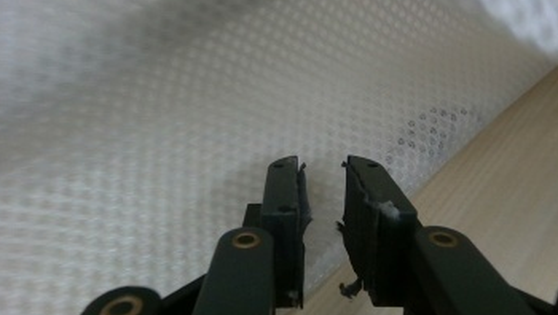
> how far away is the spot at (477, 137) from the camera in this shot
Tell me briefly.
5.7 inches, roughly.
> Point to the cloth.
(157, 113)
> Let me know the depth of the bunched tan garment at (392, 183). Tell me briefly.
I don't see any bunched tan garment in this image.
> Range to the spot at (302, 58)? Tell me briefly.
The depth is 5.8 inches.
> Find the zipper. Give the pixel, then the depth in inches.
I'd need a view that shows the zipper, and this one doesn't.
